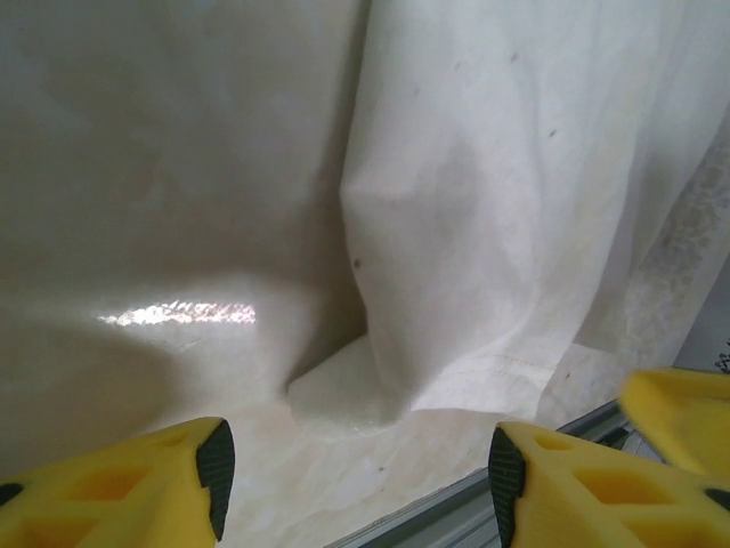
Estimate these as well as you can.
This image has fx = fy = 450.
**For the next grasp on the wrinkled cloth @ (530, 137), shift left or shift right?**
right

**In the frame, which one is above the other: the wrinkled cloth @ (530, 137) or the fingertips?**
the wrinkled cloth @ (530, 137)

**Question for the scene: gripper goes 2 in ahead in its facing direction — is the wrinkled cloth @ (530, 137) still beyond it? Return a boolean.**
true

